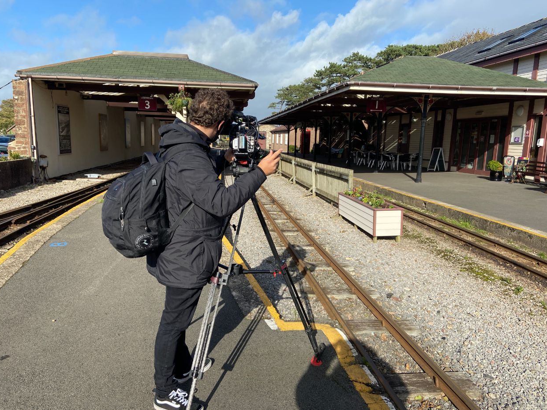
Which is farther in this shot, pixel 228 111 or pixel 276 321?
pixel 276 321

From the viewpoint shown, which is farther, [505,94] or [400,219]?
[505,94]

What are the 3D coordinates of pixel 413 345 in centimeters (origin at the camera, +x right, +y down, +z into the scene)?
(122, 123, 342)

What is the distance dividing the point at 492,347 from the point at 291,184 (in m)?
13.3

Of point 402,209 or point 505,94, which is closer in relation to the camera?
point 402,209

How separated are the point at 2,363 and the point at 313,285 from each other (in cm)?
314

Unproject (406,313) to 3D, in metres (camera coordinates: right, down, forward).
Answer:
(1.44, 1.18, 4.29)

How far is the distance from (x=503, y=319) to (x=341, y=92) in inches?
404

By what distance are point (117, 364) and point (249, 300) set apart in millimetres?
1644

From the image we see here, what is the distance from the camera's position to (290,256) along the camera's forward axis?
6.23 meters

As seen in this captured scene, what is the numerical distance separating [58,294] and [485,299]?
4929 millimetres

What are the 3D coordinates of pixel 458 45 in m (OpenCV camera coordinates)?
(22.03, -19.04, 46.88)

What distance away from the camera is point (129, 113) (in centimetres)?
2650

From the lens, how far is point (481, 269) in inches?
233

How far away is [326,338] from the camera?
3.54m

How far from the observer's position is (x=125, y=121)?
25.8 m

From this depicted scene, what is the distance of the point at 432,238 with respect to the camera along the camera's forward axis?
7747 mm

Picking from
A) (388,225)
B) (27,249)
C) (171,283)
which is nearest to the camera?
(171,283)

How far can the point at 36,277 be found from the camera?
4.73 meters

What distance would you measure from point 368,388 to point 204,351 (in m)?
1.22

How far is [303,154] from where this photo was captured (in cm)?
2848

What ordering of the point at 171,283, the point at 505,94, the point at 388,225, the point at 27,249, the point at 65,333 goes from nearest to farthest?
1. the point at 171,283
2. the point at 65,333
3. the point at 27,249
4. the point at 388,225
5. the point at 505,94

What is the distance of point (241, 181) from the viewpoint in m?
2.15
